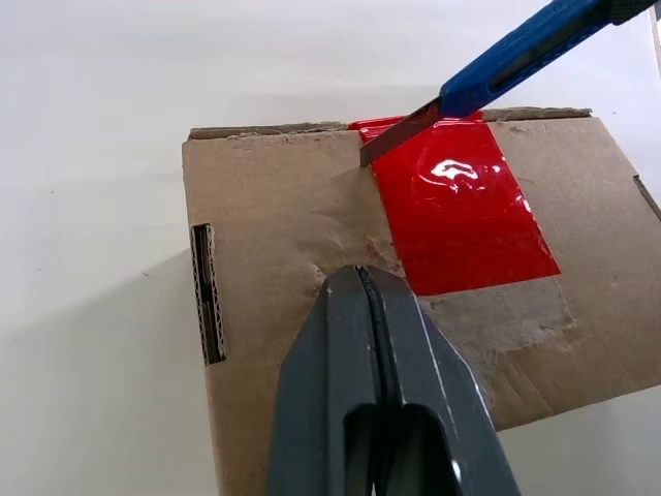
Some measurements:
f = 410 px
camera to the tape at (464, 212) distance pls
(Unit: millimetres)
Roughly 119 millimetres
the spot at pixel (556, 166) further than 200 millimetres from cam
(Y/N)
N
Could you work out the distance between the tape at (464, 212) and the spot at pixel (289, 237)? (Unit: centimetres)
Roughly 5.2 centimetres
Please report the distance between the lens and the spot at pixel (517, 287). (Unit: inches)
Roughly 4.3 inches
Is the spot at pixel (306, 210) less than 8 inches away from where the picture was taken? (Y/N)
Y
